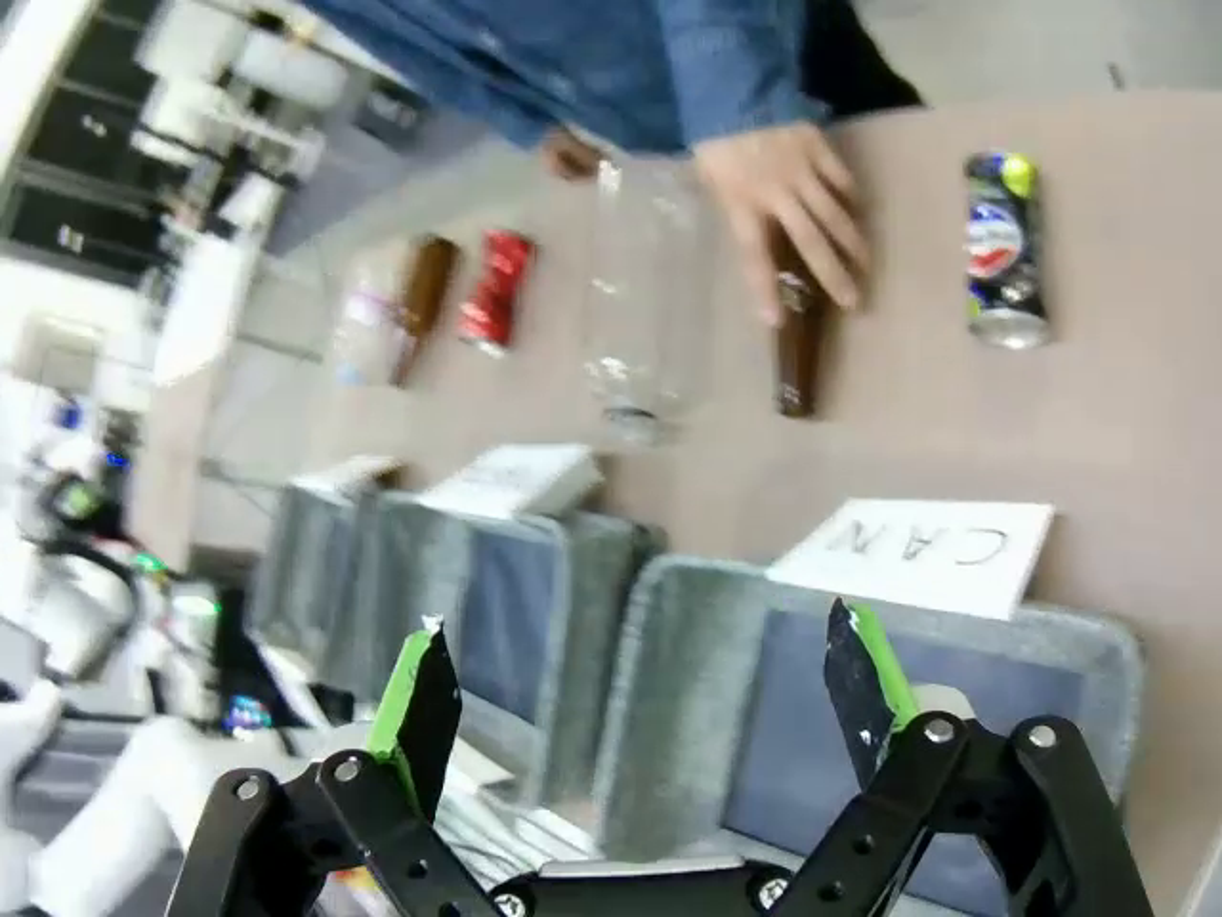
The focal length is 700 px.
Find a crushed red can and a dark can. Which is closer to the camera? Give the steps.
Crushed red can: pixel (485, 325), depth ~ 69.0 cm
Dark can: pixel (1007, 316), depth ~ 33.4 cm
Compare the depths: 33.4 < 69.0
Answer: dark can
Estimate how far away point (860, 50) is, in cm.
63.6
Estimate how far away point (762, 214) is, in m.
0.440
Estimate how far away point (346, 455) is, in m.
0.952
